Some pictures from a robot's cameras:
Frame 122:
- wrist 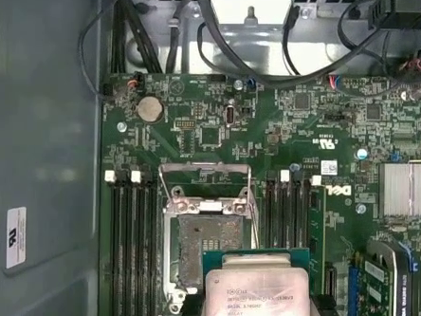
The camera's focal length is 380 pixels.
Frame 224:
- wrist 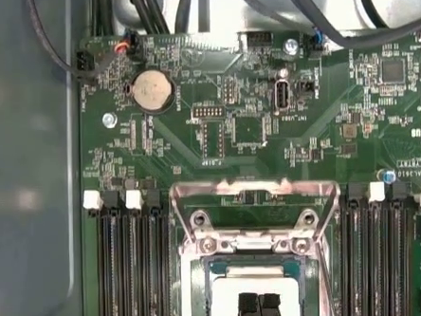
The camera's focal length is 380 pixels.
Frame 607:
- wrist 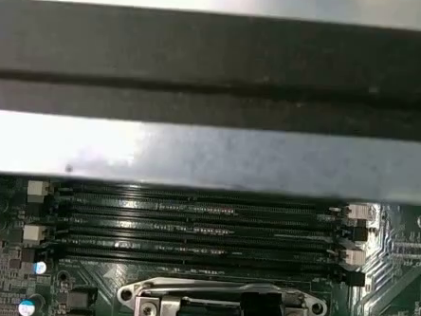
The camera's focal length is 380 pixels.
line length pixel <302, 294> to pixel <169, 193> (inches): 3.2
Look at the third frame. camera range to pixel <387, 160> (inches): 1.5
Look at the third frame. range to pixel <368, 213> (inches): 6.6
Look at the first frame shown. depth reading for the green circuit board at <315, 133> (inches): 11.8
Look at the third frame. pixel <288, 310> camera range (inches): 6.9
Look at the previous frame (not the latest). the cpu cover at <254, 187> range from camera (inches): 7.5
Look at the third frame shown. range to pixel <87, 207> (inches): 7.4
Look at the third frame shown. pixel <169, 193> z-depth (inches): 7.4
